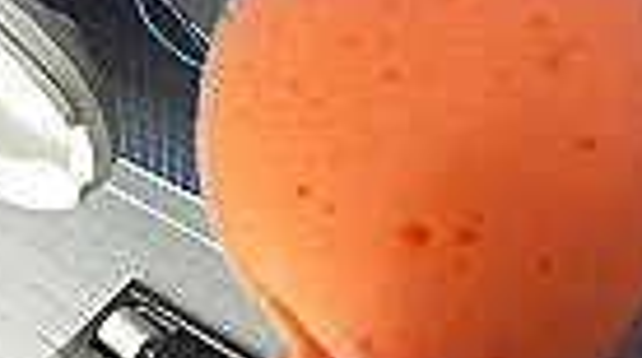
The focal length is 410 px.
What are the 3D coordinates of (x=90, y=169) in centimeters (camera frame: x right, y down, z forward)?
(-34.7, -1.4, 59.7)

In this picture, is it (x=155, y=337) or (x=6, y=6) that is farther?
(x=155, y=337)

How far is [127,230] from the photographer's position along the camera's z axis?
1.10m

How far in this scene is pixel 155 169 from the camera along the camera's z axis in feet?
4.01

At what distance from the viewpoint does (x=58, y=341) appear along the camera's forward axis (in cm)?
87.1

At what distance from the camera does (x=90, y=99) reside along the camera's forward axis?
0.55 m

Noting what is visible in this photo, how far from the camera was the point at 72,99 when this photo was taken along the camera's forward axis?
53.6 cm

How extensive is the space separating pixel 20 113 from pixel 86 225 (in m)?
0.46

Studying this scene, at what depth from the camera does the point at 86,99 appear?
0.55 meters

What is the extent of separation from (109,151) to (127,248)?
0.55 metres

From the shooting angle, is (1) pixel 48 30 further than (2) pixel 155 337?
No

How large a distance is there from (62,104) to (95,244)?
657 mm

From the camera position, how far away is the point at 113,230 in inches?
43.12

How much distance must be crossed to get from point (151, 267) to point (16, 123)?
47.3 cm

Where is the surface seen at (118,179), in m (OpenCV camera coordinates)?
(-0.621, 0.000, 1.220)

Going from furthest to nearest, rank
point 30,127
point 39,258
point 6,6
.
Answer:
point 39,258
point 30,127
point 6,6

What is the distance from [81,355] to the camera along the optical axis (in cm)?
84.8
